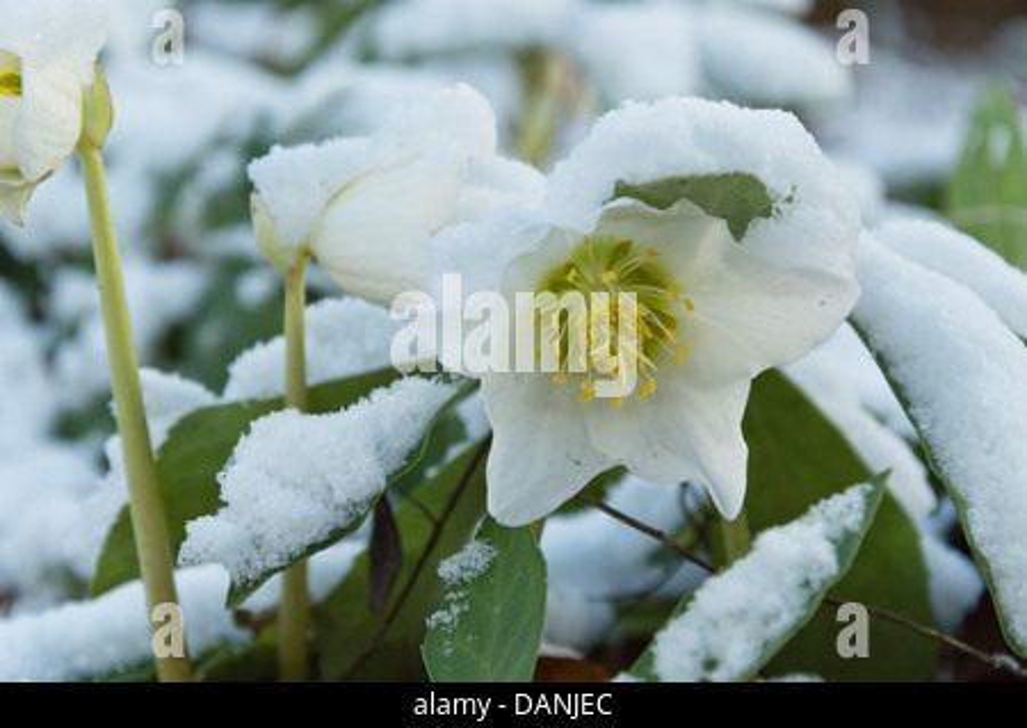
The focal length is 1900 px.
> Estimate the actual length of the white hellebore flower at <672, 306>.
0.078m
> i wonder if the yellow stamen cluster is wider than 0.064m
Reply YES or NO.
NO
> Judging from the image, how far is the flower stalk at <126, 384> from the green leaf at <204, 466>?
0.030m
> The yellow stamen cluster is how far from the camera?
0.315m
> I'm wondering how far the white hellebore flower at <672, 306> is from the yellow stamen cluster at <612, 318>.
0.011m
